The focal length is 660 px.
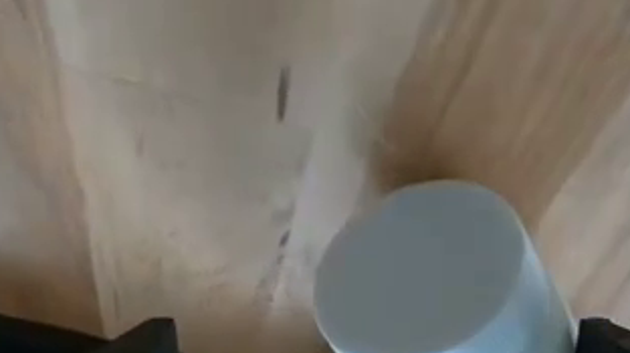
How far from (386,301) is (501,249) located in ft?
0.063

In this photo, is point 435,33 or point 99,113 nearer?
point 435,33

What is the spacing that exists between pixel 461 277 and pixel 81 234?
9.6 cm

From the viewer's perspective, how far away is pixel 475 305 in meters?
0.094

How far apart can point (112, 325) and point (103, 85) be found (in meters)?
0.092

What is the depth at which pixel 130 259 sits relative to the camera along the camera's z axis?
16.0 centimetres

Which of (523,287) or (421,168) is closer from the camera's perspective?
(523,287)

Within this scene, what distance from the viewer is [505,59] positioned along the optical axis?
0.334 feet

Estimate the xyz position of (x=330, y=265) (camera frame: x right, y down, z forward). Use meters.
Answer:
(0.003, 0.015, 0.110)

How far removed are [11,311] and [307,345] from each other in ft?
0.284

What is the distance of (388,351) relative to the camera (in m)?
0.096

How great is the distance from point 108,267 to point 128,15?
3.08 inches

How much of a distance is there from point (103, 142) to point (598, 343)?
0.315 ft

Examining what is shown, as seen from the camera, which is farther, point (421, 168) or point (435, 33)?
point (421, 168)

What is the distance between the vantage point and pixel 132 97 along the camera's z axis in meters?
0.119

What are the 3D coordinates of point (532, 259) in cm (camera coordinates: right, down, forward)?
(3.3, 1.3, 9.9)

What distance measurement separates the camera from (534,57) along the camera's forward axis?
0.331 feet

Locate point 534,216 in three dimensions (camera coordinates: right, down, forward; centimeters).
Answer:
(4.3, 0.8, 12.7)

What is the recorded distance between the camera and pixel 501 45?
0.100 metres

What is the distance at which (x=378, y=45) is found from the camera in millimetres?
104

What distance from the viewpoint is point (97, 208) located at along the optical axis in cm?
14.7
